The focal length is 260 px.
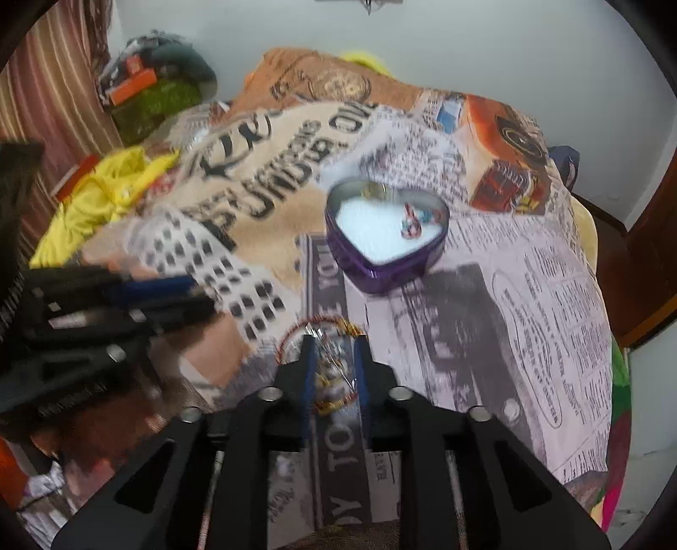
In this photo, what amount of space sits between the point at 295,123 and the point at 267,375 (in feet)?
0.971

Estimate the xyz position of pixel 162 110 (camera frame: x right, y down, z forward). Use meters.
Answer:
(-0.955, -0.967, 1.026)

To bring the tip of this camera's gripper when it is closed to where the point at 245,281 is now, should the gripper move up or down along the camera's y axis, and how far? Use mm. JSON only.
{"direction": "up", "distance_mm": 36}

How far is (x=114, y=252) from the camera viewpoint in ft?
0.517

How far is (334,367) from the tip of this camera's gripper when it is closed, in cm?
2.5

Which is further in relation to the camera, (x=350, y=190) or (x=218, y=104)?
(x=218, y=104)

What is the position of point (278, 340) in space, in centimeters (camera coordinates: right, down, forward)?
(-3.3, 3.9, 16.0)

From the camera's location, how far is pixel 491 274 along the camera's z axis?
7.30 inches

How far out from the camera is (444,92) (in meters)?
0.558

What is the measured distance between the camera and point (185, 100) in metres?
1.143

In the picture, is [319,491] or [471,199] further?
[471,199]

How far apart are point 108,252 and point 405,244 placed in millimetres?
238

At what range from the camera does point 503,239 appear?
20.7cm

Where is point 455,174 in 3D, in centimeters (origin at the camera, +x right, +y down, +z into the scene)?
(13.8, -11.6, 24.7)

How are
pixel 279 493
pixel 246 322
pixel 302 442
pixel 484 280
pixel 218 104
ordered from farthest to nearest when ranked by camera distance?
pixel 218 104, pixel 484 280, pixel 246 322, pixel 279 493, pixel 302 442

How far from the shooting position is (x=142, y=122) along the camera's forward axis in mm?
1007

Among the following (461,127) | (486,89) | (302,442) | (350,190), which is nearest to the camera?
(302,442)

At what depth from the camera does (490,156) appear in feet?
1.235

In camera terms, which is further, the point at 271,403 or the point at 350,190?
the point at 350,190

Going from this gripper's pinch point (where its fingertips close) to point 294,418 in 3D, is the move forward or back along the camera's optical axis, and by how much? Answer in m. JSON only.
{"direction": "back", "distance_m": 0.059}

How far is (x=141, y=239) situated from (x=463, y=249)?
0.884ft

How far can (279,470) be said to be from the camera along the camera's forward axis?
107 mm

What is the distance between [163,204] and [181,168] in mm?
125

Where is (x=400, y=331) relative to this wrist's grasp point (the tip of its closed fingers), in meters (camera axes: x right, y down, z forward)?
(0.044, -0.003, 0.032)

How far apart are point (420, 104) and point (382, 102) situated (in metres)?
0.163

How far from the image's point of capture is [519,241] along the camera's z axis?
204mm

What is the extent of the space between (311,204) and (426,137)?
17.1cm
